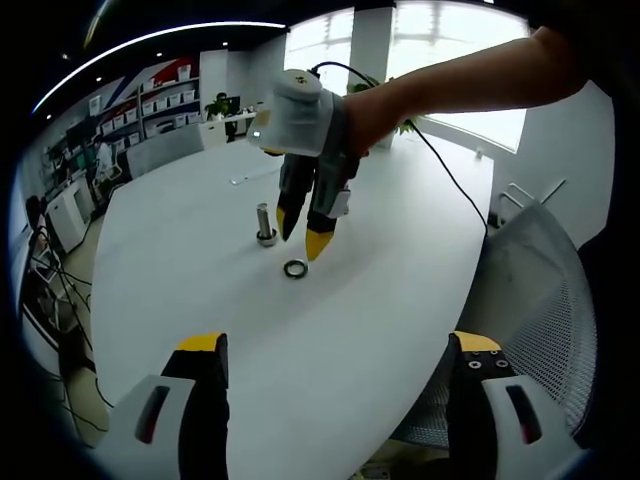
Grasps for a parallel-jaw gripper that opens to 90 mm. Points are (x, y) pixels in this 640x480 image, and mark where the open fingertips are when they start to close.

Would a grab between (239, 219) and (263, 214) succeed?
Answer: No

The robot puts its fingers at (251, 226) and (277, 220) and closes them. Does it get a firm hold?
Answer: Yes

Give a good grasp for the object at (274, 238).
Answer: [[247, 228], [281, 219]]

